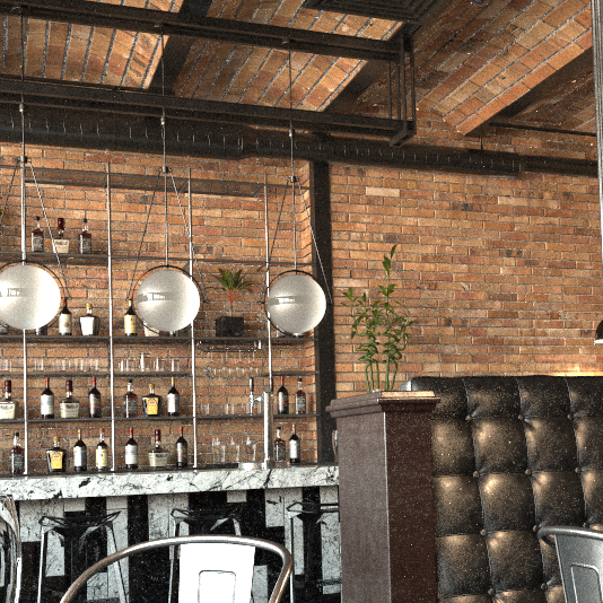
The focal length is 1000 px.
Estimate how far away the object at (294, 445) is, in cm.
763.1
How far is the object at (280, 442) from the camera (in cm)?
757.0
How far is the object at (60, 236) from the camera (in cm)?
705.2
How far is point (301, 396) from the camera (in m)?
7.614
